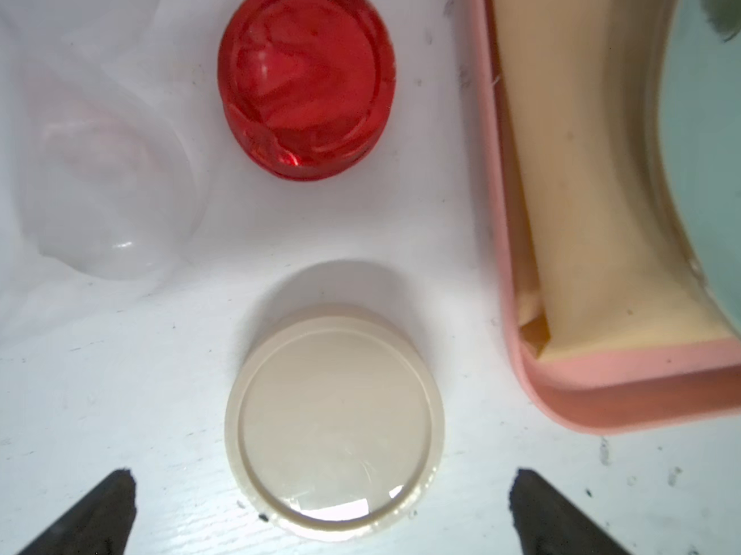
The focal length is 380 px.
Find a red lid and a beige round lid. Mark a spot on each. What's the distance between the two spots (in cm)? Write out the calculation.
Red lid: pixel (304, 46), depth ≈ 13.1 cm
Beige round lid: pixel (335, 405), depth ≈ 14.3 cm
Offset across the image ≈ 12.0 cm
Depth offset = 14.3 - 13.1 = 1.2 cm
Straight-line distance = sqrt(offset across the image^2 + depth offset^2) = sqrt(12.0^2 + 1.2^2) = 12.1 cm
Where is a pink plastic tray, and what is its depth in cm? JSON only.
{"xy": [644, 388], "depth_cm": 15.1}
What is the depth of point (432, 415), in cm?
14.2
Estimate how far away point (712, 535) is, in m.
0.162
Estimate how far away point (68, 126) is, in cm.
14.4
